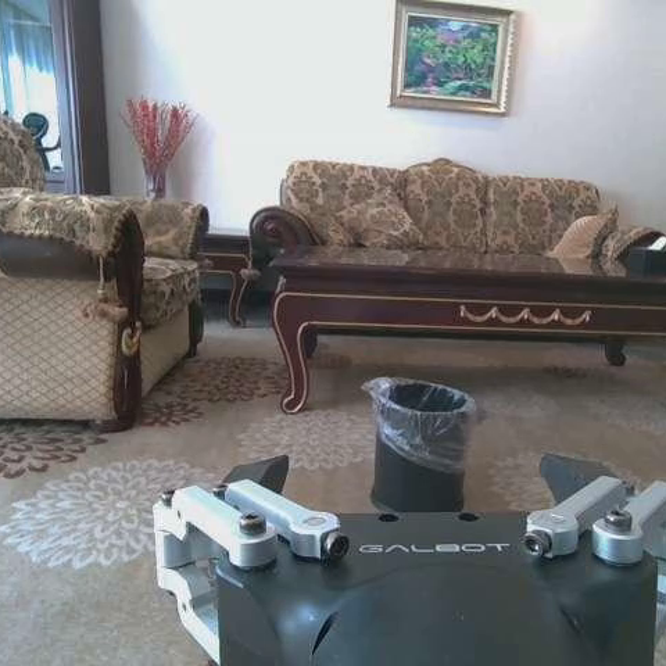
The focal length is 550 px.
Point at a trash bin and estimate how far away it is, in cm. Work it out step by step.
Location: (421, 416)
Edges: (375, 444), (466, 444)
Size in the image = 466 - 375 = 91 px
Real size ≈ 20.7 cm
Distance = focal length × real size / size in the image = 550 × 20.7 / 91 = 125.1 cm
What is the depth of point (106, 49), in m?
3.35
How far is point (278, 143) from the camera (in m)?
3.58
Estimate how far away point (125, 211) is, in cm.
133.5
